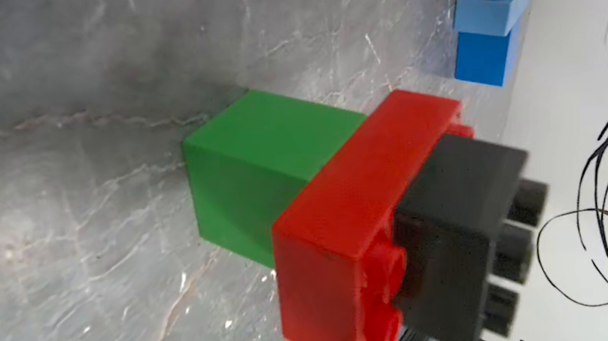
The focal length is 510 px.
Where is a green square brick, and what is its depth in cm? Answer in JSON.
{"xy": [265, 166], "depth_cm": 11.9}
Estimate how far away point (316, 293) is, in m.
0.10
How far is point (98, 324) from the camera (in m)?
0.12
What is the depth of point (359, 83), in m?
0.22
